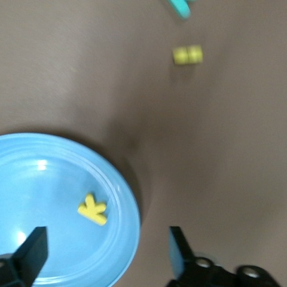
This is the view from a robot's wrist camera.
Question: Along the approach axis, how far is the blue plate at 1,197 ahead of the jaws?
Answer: 64 millimetres

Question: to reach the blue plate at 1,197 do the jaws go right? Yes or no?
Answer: No

